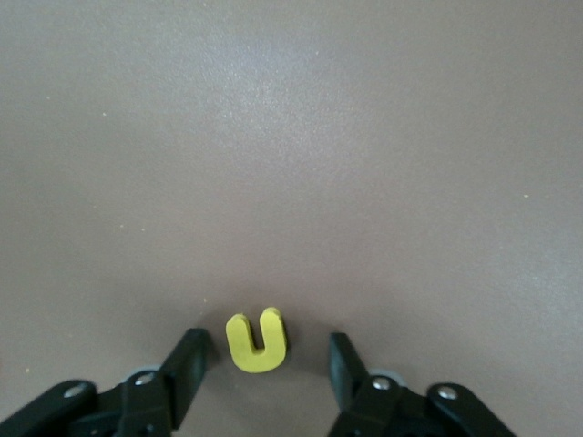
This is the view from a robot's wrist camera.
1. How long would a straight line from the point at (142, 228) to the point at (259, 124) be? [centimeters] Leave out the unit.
7.0
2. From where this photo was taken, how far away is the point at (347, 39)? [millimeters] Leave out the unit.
156
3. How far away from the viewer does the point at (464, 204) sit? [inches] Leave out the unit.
6.0
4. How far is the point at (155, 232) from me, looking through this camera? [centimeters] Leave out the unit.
15.7
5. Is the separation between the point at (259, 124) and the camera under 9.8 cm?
No.
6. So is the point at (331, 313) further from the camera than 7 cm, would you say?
Yes.
